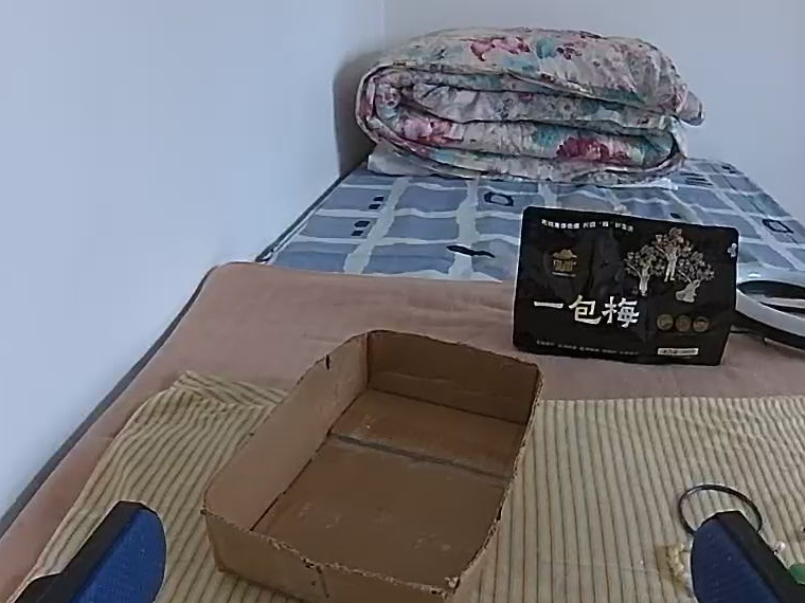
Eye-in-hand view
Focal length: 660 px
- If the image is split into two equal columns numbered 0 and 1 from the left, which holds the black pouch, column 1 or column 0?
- column 1
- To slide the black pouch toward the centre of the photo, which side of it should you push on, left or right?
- right
